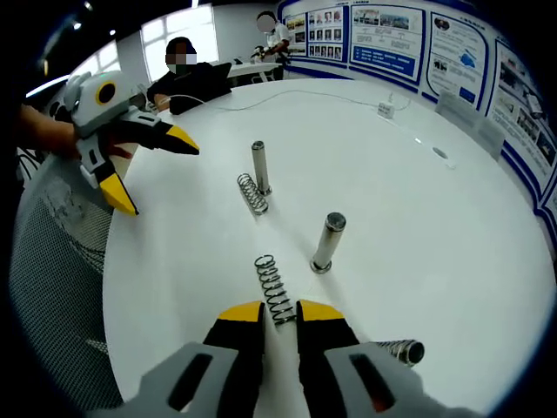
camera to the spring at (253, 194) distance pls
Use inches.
7.3 in.
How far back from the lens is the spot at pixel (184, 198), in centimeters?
19.5 cm.
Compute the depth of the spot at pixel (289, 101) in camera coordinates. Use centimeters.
40.8 cm.
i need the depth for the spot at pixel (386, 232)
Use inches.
6.1 in.
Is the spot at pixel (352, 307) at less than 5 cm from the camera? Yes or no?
No.
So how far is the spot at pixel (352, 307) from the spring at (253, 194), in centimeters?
14.0 cm.
